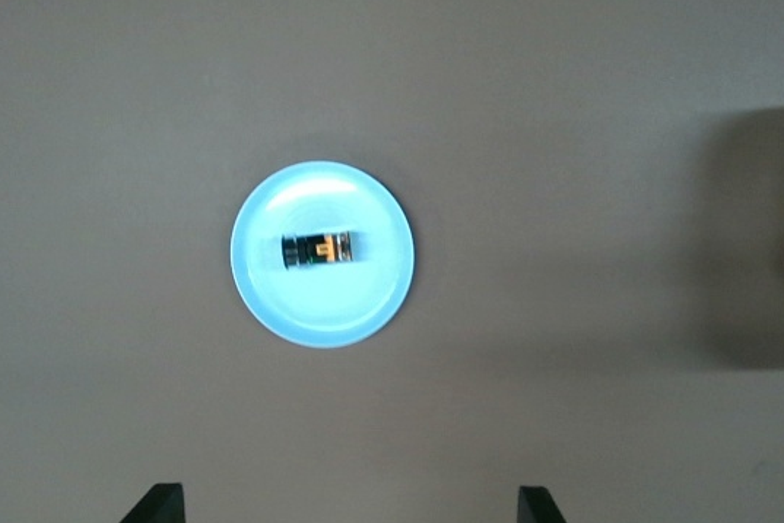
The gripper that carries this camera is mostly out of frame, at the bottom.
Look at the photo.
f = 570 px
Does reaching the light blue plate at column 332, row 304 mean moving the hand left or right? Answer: Left.
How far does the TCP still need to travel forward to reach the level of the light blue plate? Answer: 42.5 cm.
